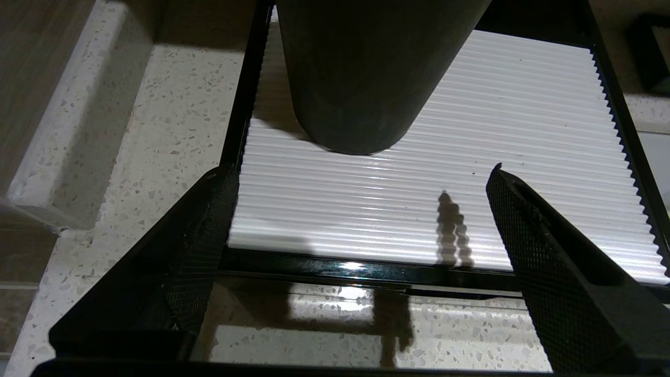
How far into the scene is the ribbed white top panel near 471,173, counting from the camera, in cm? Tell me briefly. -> The ribbed white top panel near 471,173 is at a depth of 16.4 centimetres.
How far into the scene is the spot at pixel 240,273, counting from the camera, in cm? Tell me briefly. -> The spot at pixel 240,273 is at a depth of 13.3 centimetres.
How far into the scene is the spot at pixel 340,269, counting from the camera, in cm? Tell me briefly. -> The spot at pixel 340,269 is at a depth of 13.5 centimetres.
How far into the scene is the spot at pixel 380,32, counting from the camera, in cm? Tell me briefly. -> The spot at pixel 380,32 is at a depth of 9.1 centimetres.
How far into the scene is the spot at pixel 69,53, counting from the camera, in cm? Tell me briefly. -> The spot at pixel 69,53 is at a depth of 19.0 centimetres.
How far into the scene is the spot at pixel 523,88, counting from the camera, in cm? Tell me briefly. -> The spot at pixel 523,88 is at a depth of 19.0 centimetres.
